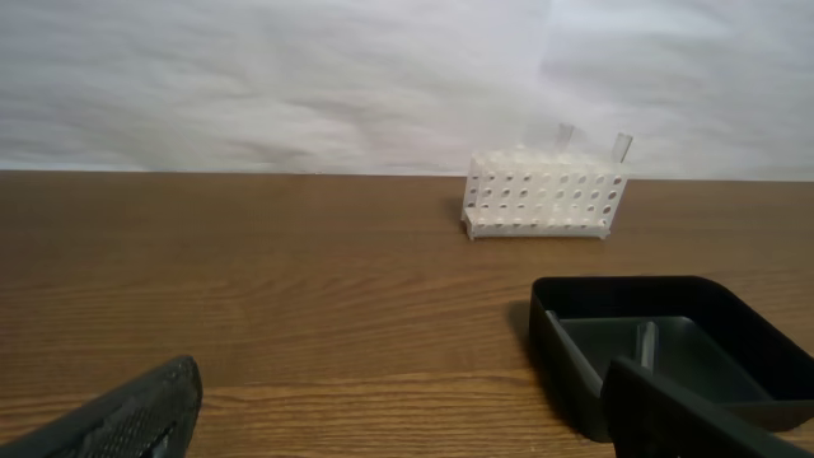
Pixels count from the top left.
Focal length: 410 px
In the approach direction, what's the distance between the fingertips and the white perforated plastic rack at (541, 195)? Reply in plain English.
Estimated 0.380 metres.
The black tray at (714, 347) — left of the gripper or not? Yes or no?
No
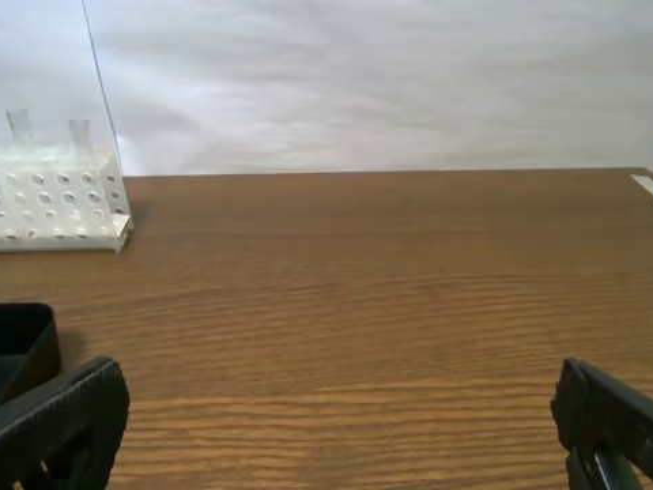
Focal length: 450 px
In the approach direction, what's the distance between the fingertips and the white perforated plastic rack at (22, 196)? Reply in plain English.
Estimated 0.285 metres.
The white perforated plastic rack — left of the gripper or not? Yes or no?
Yes
